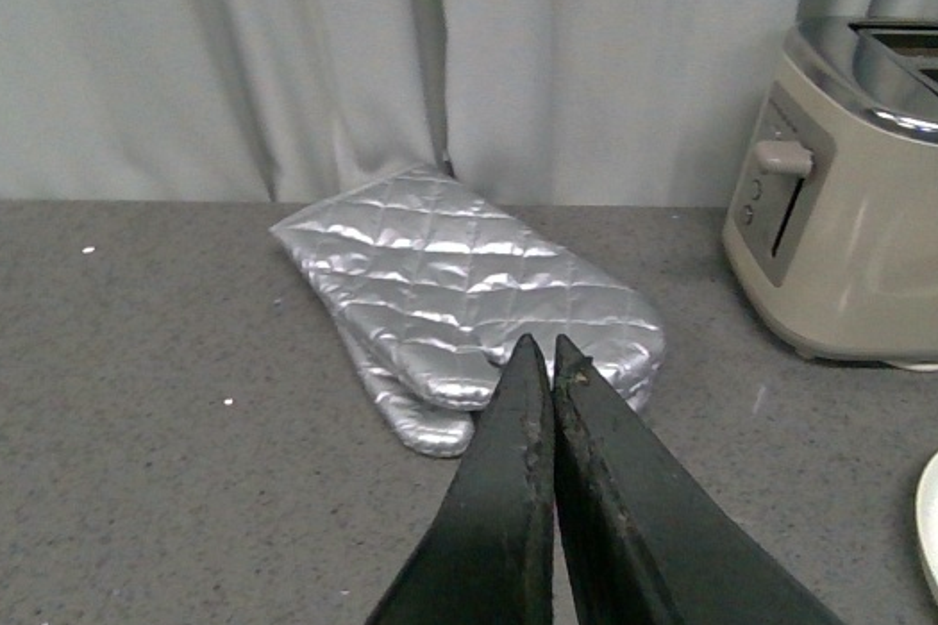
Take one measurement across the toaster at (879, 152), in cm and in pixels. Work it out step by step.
Real size ≈ 23.0 cm
Opposite edges: (879, 20), (879, 361)
Size in pixels = 361 - 20 = 341 px
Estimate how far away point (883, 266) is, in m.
0.413
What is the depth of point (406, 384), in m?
0.404
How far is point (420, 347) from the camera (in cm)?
41.4
